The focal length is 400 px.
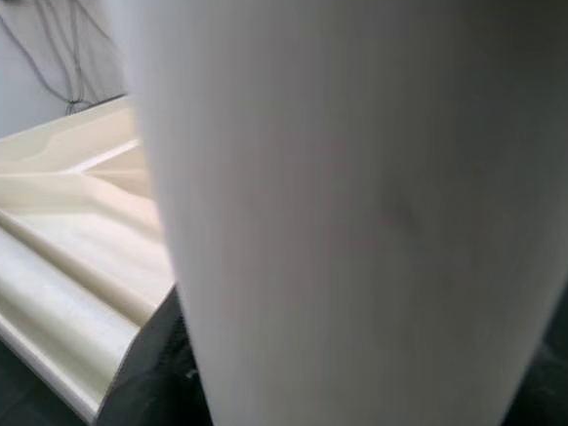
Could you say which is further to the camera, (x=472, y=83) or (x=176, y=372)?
(x=176, y=372)

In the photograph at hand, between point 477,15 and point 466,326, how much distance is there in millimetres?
39

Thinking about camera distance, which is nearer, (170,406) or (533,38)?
(533,38)

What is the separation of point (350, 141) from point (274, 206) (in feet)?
0.038

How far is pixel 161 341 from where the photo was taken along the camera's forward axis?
0.212ft

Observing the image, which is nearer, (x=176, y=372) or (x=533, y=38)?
(x=533, y=38)

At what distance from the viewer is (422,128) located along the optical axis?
41 millimetres

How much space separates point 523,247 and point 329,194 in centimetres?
2.8

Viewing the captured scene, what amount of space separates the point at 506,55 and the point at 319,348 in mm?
42

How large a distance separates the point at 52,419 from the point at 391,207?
21.8 cm

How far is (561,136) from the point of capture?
45 millimetres

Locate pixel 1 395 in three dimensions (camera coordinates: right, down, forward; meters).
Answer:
(-0.143, 0.092, 0.202)

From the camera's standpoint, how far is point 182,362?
0.063m

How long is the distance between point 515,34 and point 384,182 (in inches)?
0.74

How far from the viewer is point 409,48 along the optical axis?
3.8cm

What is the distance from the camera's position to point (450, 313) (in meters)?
0.052

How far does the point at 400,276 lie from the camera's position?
0.159 feet

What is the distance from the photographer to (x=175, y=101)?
4.6cm

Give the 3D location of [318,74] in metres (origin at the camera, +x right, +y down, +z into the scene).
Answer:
(0.003, -0.014, 0.040)

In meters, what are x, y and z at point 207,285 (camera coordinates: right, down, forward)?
(-0.011, 0.010, 0.057)

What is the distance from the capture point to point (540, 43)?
0.128 ft
